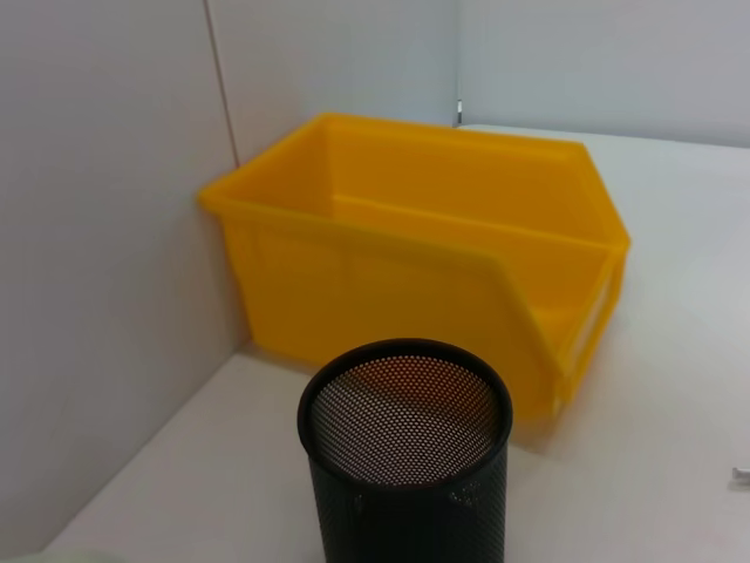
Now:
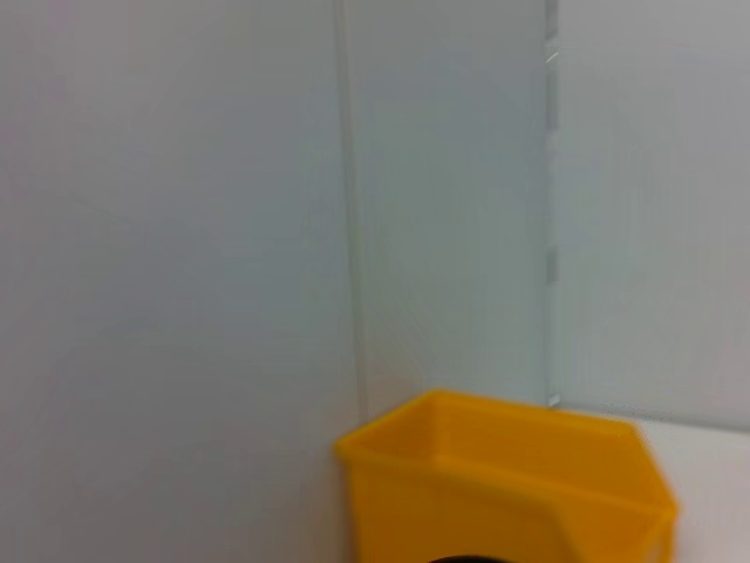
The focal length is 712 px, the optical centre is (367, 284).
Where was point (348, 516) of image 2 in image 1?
[227, 281]
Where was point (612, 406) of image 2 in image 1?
[528, 118]
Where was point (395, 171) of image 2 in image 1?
out of view
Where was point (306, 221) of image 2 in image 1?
out of view
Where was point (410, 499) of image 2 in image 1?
[304, 258]
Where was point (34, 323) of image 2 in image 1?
out of view
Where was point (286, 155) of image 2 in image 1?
out of view
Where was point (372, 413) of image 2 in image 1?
[246, 150]
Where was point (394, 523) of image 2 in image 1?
[286, 286]
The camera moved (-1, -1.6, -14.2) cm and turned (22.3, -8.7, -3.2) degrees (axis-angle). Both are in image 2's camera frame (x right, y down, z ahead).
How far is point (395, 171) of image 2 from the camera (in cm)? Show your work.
In image 1: out of view, so can't triangulate
Depth ~ 58.7 cm
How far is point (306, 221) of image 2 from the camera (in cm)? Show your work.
In image 1: out of view, so can't triangulate
Depth ~ 50.5 cm
